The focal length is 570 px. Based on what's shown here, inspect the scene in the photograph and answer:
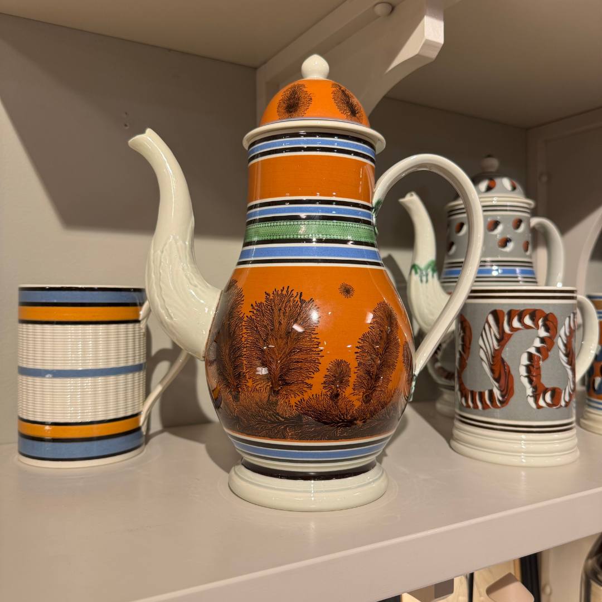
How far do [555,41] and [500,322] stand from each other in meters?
0.33

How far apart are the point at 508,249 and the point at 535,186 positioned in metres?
0.32

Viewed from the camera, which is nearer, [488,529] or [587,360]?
[488,529]

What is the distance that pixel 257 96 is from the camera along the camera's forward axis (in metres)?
0.66

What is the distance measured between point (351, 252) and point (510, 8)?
33 centimetres

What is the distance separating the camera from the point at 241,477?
1.34ft

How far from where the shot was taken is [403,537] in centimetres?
33

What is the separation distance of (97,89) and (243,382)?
15.3 inches

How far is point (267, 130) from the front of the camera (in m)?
0.40

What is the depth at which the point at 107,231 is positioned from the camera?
0.59 m

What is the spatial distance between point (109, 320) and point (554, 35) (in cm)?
53

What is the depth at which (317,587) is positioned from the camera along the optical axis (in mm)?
305

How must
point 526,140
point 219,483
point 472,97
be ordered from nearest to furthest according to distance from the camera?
1. point 219,483
2. point 472,97
3. point 526,140

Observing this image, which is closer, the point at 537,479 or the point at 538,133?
the point at 537,479

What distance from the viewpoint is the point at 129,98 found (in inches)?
23.7

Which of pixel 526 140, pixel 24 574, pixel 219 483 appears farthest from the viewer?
pixel 526 140

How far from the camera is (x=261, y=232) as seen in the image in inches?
15.6

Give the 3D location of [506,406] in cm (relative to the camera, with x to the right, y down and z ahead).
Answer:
(18, 9, 49)

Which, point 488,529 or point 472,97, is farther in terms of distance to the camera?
point 472,97

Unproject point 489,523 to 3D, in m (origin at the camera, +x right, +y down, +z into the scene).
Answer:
(0.12, 0.14, 0.36)

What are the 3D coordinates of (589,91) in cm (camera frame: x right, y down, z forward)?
(38, -28, 75)

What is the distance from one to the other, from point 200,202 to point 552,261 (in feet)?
1.36

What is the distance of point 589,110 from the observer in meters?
0.82
